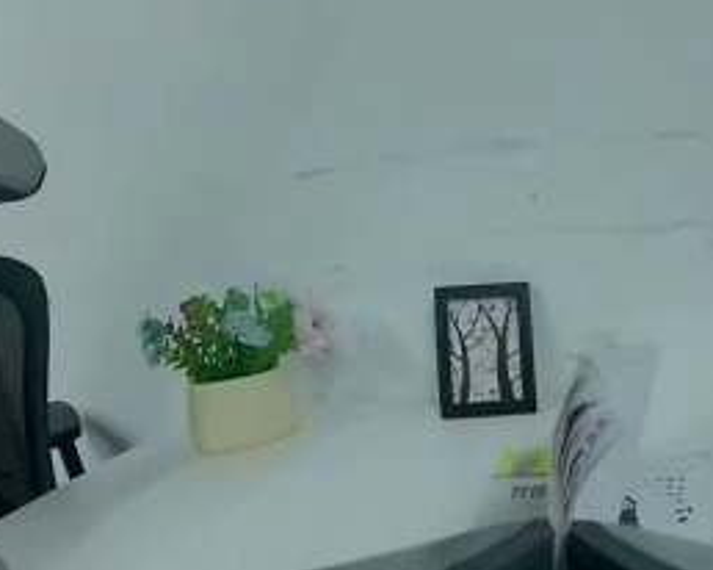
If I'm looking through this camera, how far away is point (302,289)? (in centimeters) 62.4 cm
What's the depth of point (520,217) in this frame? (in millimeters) 461 mm
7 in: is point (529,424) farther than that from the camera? yep
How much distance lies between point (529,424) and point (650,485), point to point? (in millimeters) 182 mm
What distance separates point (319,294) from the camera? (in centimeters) 61.1 cm
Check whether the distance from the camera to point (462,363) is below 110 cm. yep
